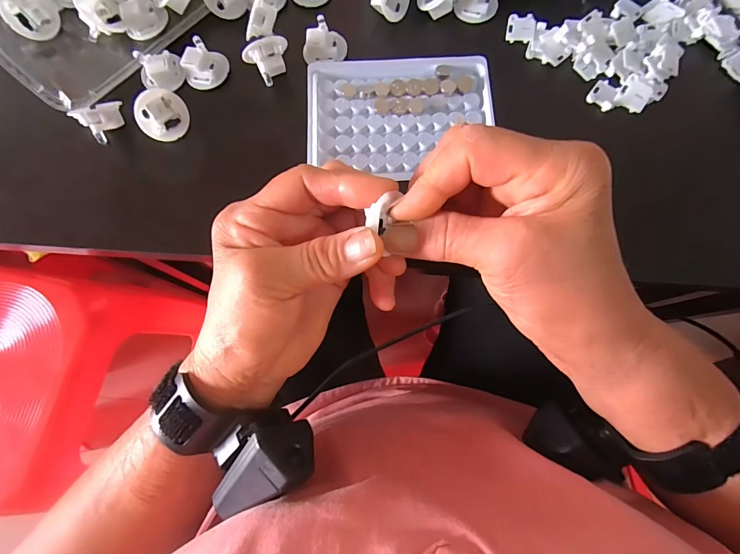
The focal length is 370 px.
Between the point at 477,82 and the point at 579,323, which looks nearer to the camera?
the point at 579,323

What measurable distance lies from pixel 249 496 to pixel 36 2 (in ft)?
1.249

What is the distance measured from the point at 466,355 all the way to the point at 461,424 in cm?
13.7

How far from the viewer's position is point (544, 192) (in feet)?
0.498

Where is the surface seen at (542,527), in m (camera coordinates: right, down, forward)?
(0.078, 0.114, 0.170)

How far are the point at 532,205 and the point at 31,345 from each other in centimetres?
66.3

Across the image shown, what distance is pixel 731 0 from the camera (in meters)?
0.285

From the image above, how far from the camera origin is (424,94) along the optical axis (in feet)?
0.886

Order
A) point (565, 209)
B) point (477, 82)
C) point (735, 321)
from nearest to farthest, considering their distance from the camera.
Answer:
point (565, 209) < point (477, 82) < point (735, 321)

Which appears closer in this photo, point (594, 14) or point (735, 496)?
point (735, 496)

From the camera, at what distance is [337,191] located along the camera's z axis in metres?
0.187

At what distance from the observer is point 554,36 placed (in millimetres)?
277

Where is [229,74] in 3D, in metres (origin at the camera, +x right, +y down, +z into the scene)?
(-0.107, -0.155, 0.285)

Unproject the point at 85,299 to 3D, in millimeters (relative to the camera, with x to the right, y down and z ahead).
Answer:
(-421, 34, 553)

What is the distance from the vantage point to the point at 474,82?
273 millimetres

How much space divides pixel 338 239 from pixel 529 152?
0.091 meters

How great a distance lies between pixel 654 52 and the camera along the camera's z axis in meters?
0.272

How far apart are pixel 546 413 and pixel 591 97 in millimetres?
225

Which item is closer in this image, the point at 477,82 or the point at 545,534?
the point at 545,534

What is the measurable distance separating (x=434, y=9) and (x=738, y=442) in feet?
1.082

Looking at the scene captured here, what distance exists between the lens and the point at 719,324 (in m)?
1.228

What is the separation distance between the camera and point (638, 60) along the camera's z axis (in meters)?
0.275

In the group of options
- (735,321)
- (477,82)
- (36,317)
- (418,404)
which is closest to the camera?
(477,82)
